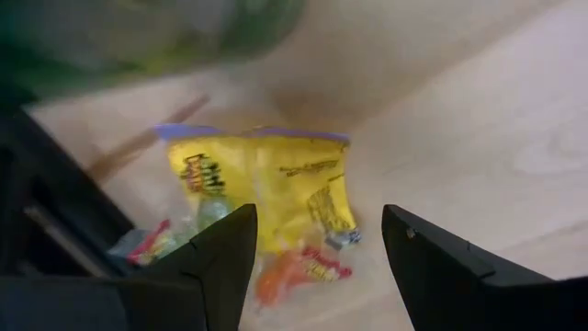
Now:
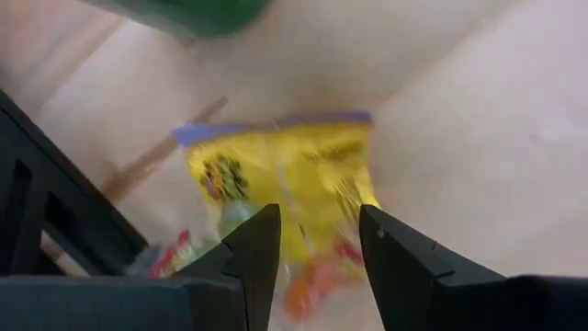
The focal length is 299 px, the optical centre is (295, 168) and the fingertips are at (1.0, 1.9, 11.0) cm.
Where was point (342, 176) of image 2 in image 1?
[316, 186]
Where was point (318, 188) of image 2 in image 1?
[293, 194]
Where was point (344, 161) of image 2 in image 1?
[320, 173]
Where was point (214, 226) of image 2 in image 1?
[193, 217]
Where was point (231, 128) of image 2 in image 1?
[212, 131]
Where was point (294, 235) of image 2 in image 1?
[267, 232]
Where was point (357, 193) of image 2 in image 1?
[331, 202]
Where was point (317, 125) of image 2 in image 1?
[294, 138]
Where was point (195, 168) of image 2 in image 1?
[175, 162]
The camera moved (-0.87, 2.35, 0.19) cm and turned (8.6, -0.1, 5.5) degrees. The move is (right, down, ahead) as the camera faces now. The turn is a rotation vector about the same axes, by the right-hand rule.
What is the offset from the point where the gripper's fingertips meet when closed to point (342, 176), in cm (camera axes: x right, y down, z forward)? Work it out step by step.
Same point in image 1: (316, 186)
Lens distortion: small
With the camera's turn undone = (316, 186) rotated by (-8.6, 0.1, -5.5) degrees = (321, 230)
Parallax in y = 230 − 176 = 54 px
Pixels from centre = 230 − 168 = 62 px
Depth = (focal length × move down − pixels from centre × move ahead) ÷ parallax = (299 × 2.35 − 62 × 0.19) ÷ 54 = (702.65 − 11.78) ÷ 54 = 690.87 ÷ 54 = 12.8 cm
Right of the camera = (x − centre x) × depth ÷ focal length = (342 − 295) × 12.8 ÷ 299 = 2.0 cm
Down from the camera = (y − centre y) × depth ÷ focal length = (176 − 168) × 12.8 ÷ 299 = 0.3 cm
From the fingertips = (right, down, depth) − fingertips = (2.0, 0.3, 12.8) − (1.0, 1.9, 11.0) = (1.0, -1.6, 1.8) cm
If I closed now, would that point be between the fingertips? no
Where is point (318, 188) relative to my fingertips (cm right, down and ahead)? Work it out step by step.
Same point in image 1: (293, 194)
Lens distortion: small
With the camera's turn undone = (293, 194) rotated by (-8.6, 0.1, -5.5) degrees = (298, 240)
Parallax in y = 240 − 188 = 52 px
Pixels from centre = 240 − 168 = 72 px
Depth = (focal length × move down − pixels from centre × move ahead) ÷ parallax = (299 × 2.35 − 72 × 0.19) ÷ 52 = (702.65 − 13.68) ÷ 52 = 688.97 ÷ 52 = 13.2 cm
Right of the camera = (x − centre x) × depth ÷ focal length = (318 − 295) × 13.2 ÷ 299 = 1.0 cm
Down from the camera = (y − centre y) × depth ÷ focal length = (188 − 168) × 13.2 ÷ 299 = 0.9 cm
From the fingertips = (right, down, depth) − fingertips = (1.0, 0.9, 13.2) − (1.0, 1.9, 11.0) = (0.0, -1.0, 2.2) cm
If I closed now, would that point be between the fingertips? no
